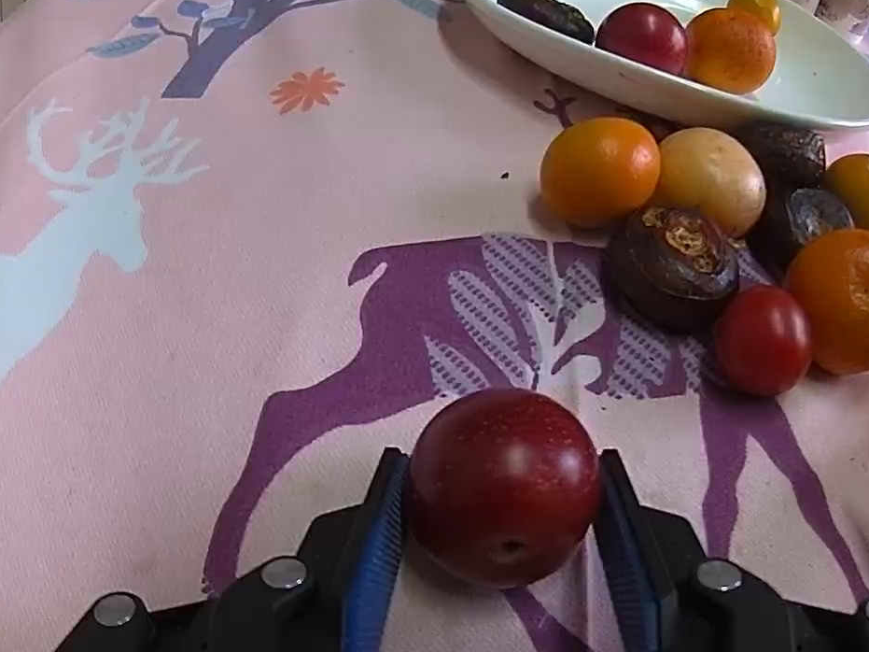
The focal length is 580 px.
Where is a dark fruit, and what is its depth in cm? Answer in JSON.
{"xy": [503, 471], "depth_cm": 9.6}
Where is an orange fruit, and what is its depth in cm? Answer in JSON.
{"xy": [856, 290], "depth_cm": 14.3}
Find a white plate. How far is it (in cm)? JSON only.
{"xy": [819, 83], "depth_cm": 29.6}
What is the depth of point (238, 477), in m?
0.122
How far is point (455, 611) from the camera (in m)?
0.112
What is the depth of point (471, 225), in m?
0.184
